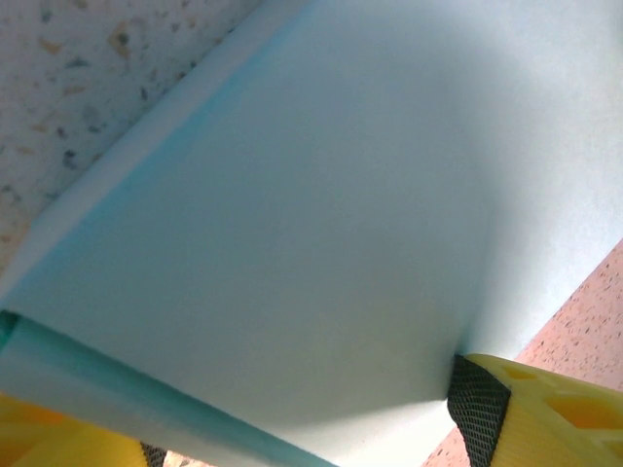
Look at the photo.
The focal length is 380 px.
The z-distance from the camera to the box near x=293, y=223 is 6.6 centimeters.
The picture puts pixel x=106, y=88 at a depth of 7.3 centimeters.
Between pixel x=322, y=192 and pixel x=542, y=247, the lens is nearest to pixel x=322, y=192.
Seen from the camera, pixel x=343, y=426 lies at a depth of 8.5 centimeters.
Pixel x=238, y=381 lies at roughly 7.0 centimeters from the camera.
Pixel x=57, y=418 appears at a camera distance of 6.1 centimeters.
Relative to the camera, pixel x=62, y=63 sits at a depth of 6.9 centimeters.
